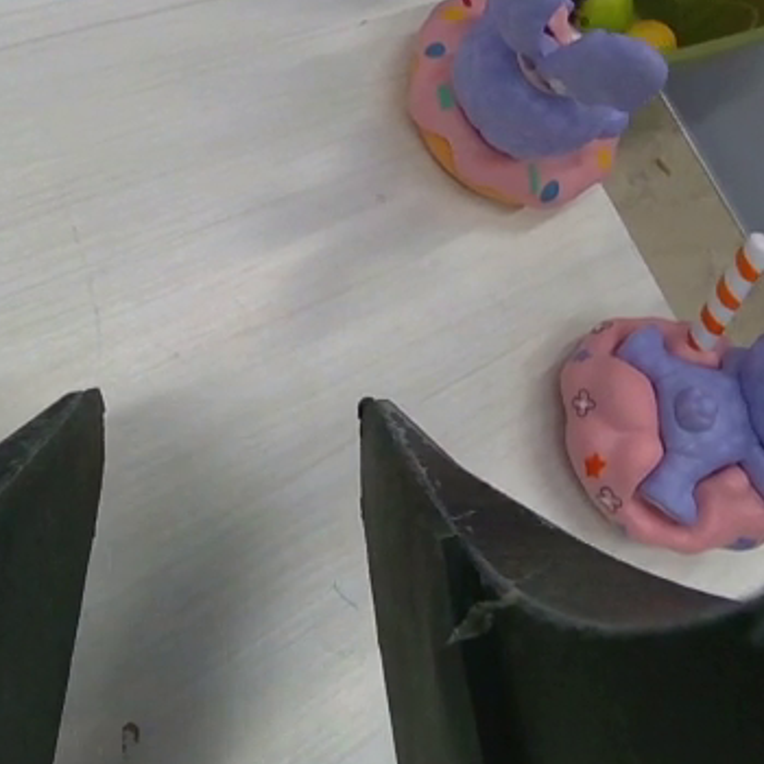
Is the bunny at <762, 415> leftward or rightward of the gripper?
Right.
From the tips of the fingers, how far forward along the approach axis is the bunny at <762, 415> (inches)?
0.7 in.
